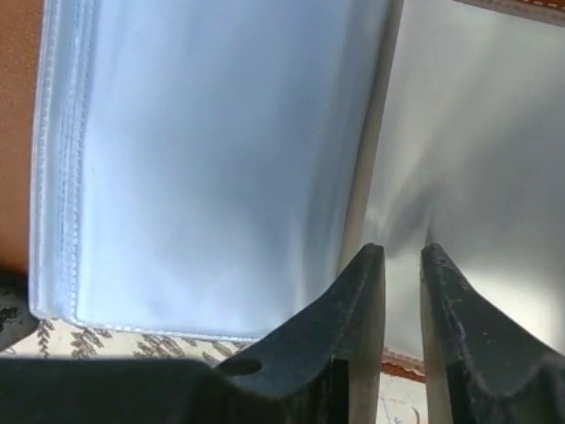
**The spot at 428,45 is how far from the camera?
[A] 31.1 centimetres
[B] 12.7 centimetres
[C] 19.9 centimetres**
B

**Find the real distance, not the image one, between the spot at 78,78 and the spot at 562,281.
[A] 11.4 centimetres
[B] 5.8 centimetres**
A

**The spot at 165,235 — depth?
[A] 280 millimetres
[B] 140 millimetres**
B

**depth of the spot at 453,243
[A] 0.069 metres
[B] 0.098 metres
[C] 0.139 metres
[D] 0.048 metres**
C

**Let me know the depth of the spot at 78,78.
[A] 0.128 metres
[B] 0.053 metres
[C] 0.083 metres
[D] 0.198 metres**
A

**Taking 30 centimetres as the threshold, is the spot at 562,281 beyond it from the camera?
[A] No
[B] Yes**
A

